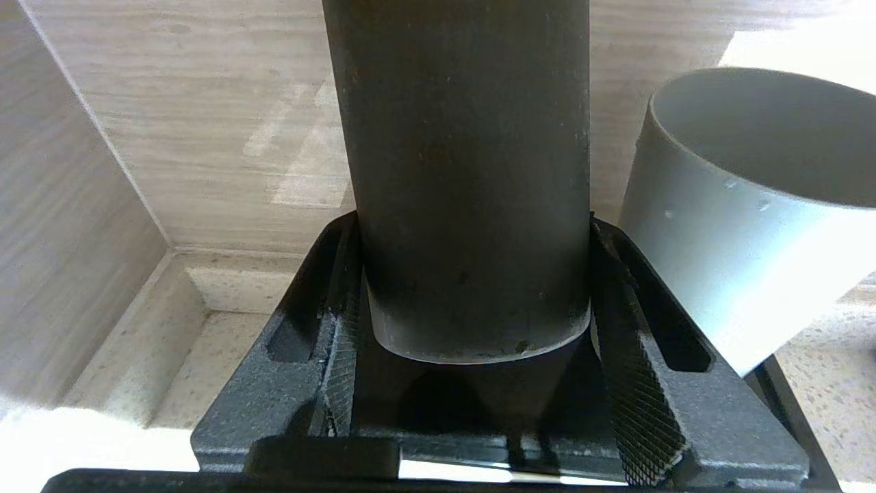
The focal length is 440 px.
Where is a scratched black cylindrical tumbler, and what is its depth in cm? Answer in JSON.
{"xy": [460, 70], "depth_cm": 9.2}
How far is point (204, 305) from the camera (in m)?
0.281
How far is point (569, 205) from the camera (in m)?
0.110
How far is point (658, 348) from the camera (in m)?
0.094
